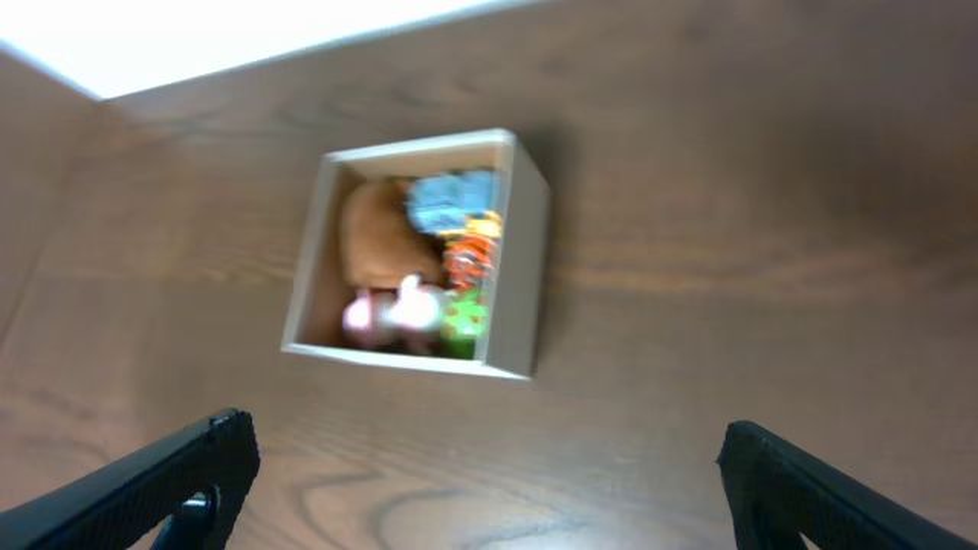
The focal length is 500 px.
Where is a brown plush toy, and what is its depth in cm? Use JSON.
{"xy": [388, 252], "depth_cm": 44.2}
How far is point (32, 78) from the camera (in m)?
0.846
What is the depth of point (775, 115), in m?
0.414
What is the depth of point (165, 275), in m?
0.686
